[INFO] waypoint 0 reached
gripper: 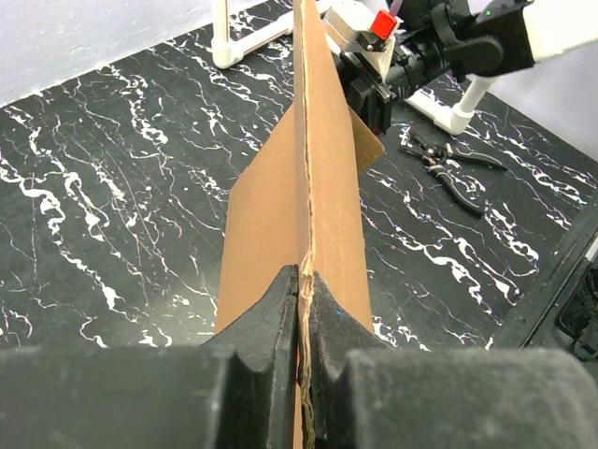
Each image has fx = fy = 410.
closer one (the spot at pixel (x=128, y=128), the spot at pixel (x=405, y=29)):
The spot at pixel (x=405, y=29).
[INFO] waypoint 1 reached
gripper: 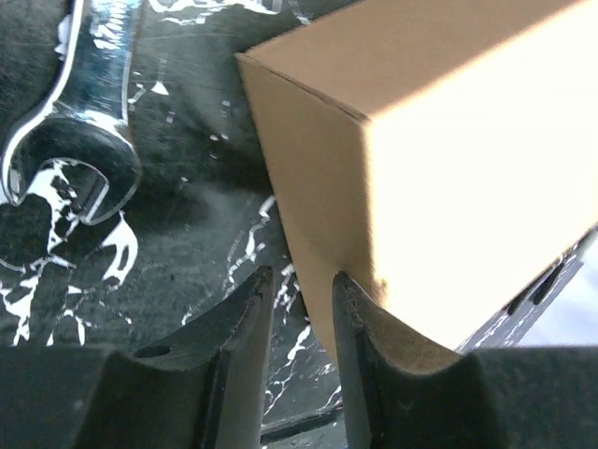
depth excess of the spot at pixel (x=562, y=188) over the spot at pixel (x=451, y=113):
3.3 inches.
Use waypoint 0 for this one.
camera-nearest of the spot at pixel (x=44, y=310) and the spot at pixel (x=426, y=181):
The spot at pixel (x=44, y=310).
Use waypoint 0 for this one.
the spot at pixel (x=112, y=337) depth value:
17.1 inches.
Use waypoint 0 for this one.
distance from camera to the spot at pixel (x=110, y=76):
25.7 inches.
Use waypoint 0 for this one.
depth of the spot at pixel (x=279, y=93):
26.7 inches.
